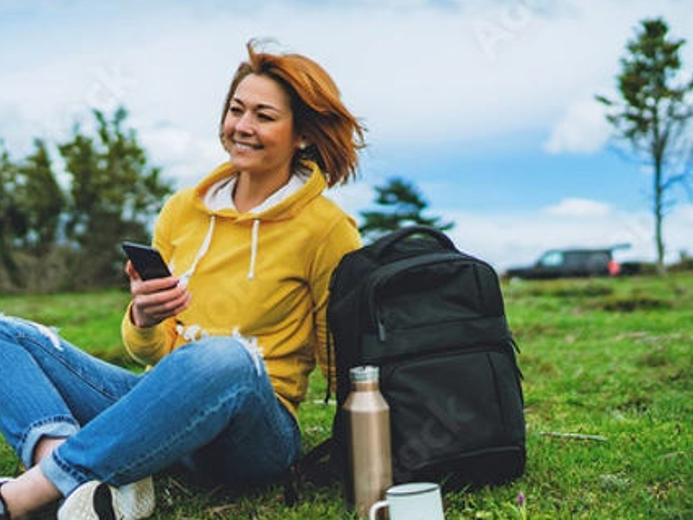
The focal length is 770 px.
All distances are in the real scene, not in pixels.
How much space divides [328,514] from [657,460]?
63.7 inches

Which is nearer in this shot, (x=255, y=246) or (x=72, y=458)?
(x=72, y=458)

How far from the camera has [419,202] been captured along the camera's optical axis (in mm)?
38508

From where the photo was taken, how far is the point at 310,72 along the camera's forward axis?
3.43 metres

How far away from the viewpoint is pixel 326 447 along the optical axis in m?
3.16

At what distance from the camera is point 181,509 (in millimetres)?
3008

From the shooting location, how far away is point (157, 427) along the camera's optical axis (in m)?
2.62

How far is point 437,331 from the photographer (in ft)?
9.57

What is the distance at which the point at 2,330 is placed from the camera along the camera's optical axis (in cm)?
302

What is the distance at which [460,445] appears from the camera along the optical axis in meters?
2.91

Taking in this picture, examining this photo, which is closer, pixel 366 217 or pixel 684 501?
pixel 684 501

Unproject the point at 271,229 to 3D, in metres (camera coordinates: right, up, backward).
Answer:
(-0.32, 0.13, -3.31)

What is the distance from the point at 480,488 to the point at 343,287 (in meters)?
0.98

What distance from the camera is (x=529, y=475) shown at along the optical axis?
3.36 m

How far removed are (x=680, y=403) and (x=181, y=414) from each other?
3.52 metres

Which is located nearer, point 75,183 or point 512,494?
point 512,494

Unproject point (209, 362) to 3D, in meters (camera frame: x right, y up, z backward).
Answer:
(-0.47, -0.35, -2.63)

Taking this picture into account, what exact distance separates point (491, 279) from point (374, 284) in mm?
502

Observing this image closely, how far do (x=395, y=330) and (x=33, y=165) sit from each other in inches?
977

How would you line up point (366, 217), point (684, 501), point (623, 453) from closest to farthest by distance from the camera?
1. point (684, 501)
2. point (623, 453)
3. point (366, 217)

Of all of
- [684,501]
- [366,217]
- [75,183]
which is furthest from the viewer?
[366,217]

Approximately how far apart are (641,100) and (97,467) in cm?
3018

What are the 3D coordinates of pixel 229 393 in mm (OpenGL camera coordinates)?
(-409, -465, -2673)
